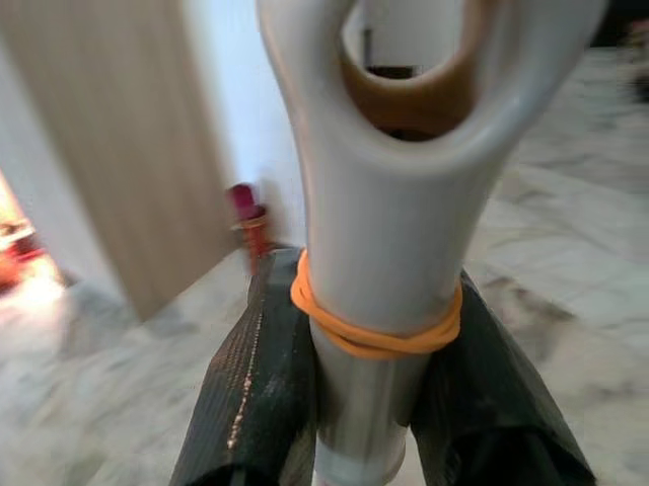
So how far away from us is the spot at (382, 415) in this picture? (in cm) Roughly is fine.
7
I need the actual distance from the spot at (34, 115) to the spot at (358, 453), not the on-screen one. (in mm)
1008
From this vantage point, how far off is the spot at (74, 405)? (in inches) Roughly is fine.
38
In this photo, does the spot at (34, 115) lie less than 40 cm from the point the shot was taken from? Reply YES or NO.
NO
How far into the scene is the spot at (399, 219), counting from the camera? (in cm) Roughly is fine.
6
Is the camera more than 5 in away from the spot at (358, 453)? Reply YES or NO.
NO
